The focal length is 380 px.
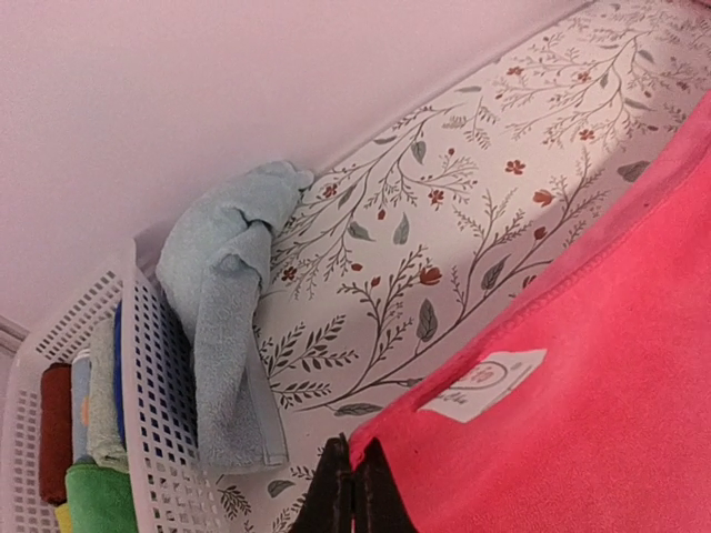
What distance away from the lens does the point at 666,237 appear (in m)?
0.174

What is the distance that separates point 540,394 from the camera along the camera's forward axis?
0.181m

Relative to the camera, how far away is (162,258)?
293mm

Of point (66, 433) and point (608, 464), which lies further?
point (66, 433)

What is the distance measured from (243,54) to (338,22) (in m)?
0.093

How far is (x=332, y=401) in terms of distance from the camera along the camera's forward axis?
0.818ft

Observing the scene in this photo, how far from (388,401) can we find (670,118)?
0.333 metres

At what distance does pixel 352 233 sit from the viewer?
0.323 meters

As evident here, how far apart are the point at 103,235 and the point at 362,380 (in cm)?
30.2

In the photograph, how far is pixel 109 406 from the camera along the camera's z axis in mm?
253

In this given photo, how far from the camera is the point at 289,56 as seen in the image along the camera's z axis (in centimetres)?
31.2

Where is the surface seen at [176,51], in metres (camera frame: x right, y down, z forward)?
(-0.150, -0.178, 0.265)

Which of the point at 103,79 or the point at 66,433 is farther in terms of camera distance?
the point at 66,433

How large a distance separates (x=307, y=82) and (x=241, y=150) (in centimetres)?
9.3

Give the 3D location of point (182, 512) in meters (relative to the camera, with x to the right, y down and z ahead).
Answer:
(-0.103, 0.152, 0.179)

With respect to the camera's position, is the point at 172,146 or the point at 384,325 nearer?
the point at 384,325

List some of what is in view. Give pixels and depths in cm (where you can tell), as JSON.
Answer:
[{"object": "pale blue towel", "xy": [228, 322], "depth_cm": 25.9}, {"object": "white label", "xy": [484, 383]}]

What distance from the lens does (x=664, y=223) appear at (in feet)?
0.573
